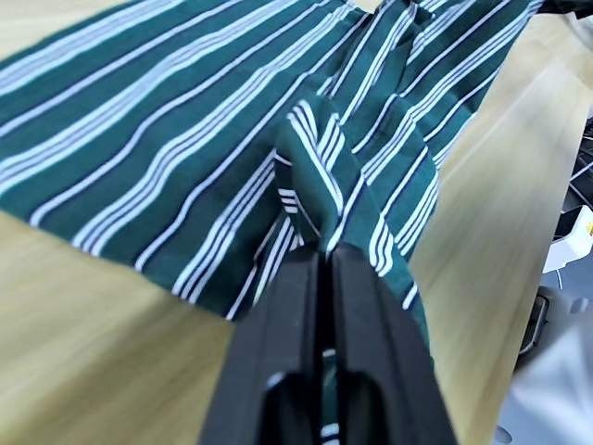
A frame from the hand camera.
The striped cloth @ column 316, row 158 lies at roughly 0.103 m from the camera.
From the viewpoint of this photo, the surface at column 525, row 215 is 0.241 m away.
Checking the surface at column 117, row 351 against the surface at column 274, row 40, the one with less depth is the surface at column 117, row 351.
